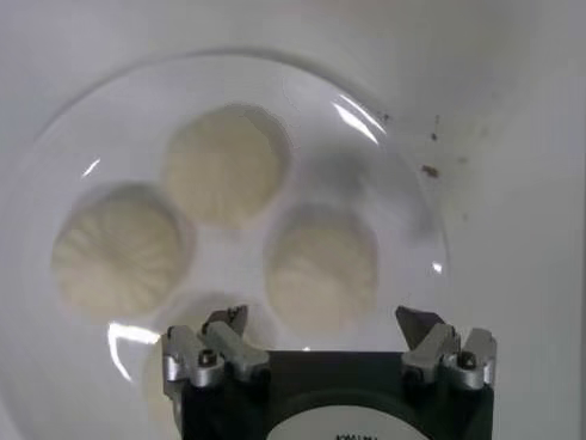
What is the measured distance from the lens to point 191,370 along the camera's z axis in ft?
0.461

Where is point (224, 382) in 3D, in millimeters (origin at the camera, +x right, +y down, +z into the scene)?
(-24, 58, 142)

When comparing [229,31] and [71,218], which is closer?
[71,218]

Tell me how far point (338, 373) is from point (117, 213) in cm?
19.5

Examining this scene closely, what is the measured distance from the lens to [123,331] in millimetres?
278

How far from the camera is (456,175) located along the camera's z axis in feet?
1.070

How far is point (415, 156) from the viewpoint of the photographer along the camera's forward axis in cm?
32.3

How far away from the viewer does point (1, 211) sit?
25.8 centimetres

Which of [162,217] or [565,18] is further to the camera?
[565,18]

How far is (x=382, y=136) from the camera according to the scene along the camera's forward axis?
30.1 cm

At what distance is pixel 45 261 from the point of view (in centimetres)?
26.9

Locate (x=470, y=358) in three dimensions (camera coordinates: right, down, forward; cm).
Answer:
(6.7, 5.2, 14.6)

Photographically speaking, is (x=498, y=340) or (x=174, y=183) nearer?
(x=174, y=183)

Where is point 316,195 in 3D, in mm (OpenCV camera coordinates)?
(19, -19, 305)

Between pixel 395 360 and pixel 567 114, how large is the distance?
0.317m

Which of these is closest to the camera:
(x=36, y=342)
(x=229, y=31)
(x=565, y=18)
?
(x=36, y=342)

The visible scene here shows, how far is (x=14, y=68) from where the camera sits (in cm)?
28.9

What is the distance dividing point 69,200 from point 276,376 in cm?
20.7

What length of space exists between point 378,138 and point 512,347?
20.3 centimetres

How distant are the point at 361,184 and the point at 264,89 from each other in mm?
102

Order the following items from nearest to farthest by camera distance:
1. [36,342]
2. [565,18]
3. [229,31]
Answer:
[36,342], [229,31], [565,18]

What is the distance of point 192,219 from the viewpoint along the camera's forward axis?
29.0 centimetres

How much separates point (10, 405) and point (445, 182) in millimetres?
352
